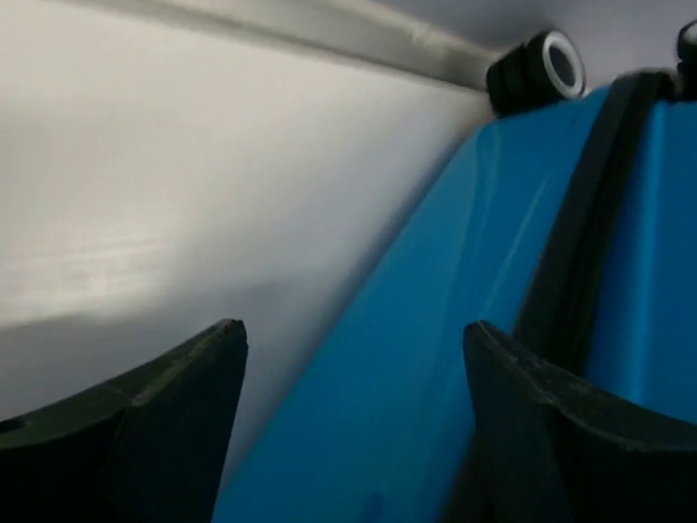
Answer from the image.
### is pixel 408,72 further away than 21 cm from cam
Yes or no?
yes

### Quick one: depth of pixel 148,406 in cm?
8.6 cm

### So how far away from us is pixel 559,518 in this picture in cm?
7.0 cm

